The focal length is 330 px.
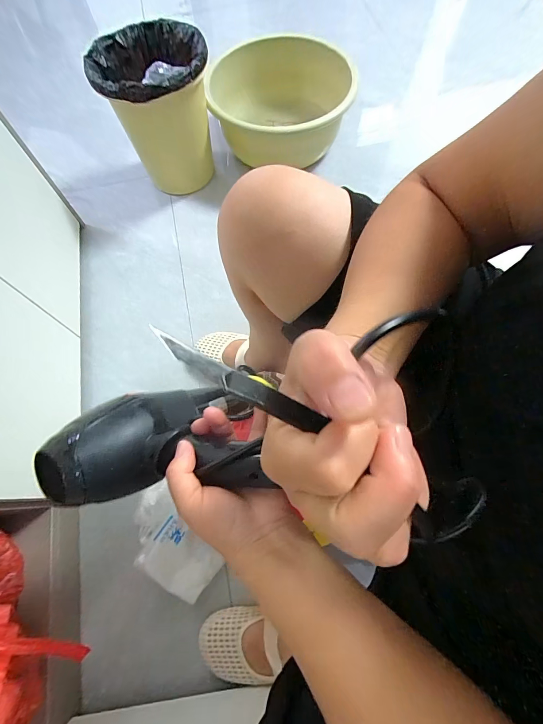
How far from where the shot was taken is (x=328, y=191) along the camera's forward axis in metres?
0.308

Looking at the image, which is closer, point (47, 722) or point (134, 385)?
point (47, 722)

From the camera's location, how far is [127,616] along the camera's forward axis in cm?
59.8

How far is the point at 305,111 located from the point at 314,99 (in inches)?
1.81

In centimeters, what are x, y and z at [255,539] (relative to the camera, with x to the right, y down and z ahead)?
(-1.1, 12.2, 23.0)

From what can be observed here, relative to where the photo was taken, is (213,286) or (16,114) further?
(16,114)

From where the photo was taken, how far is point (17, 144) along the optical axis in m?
0.654

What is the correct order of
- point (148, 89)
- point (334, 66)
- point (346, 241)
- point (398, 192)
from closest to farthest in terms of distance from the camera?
point (398, 192)
point (346, 241)
point (148, 89)
point (334, 66)

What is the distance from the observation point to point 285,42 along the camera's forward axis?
0.882 meters

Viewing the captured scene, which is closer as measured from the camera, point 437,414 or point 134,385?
point 437,414

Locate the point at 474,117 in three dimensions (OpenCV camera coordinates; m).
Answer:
(1.004, -1.207, 1.647)

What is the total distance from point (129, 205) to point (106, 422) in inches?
33.00

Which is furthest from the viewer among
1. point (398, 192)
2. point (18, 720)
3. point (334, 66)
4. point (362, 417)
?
point (334, 66)

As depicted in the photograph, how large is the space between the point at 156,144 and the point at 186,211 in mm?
156

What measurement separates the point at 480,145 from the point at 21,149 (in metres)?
0.825

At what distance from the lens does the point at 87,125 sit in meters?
1.106

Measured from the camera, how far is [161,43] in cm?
74.2

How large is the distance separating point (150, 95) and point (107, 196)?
1.197 feet

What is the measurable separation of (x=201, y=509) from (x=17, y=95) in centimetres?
184.4

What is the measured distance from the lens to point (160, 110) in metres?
0.680

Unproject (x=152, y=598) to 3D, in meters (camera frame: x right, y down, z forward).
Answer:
(-0.226, 0.447, 0.630)

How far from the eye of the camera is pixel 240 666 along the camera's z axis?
1.667ft

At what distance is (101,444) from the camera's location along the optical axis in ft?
0.890
